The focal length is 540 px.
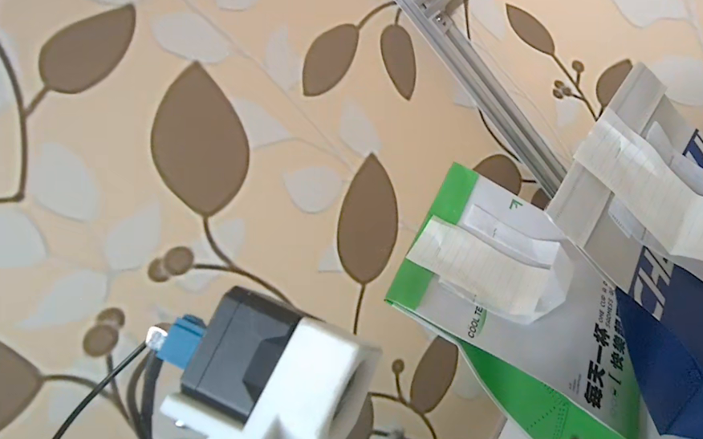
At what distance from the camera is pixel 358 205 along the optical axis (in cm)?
70.2

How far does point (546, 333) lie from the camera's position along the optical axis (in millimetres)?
504

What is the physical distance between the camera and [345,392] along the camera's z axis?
0.598 ft

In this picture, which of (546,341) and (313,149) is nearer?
(546,341)

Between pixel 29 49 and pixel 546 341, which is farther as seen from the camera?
pixel 29 49

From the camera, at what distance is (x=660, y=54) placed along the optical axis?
539mm

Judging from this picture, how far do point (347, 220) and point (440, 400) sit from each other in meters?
0.252

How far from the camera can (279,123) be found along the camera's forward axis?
0.676 m

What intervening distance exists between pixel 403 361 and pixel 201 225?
0.286m

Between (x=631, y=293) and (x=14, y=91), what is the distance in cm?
57.9

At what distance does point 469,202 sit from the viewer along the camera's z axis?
0.577 m

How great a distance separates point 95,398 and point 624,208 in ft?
1.677

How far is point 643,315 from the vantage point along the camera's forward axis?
0.368 m

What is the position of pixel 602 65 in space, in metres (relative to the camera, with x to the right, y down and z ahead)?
(0.309, -0.177, 0.606)

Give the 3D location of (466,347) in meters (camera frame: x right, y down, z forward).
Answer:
(0.111, 0.112, 0.504)

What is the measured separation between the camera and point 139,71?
24.71 inches

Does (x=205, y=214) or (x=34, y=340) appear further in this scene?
(x=205, y=214)

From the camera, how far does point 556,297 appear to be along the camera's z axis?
50.5 centimetres

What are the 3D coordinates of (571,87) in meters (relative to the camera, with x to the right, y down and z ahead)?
(0.294, -0.165, 0.666)

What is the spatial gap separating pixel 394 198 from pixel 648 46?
36.0cm

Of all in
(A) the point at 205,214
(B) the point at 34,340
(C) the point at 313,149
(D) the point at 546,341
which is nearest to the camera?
(D) the point at 546,341

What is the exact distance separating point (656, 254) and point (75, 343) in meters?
0.531

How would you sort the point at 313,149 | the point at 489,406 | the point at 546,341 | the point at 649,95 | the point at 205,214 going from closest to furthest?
the point at 649,95, the point at 546,341, the point at 205,214, the point at 313,149, the point at 489,406
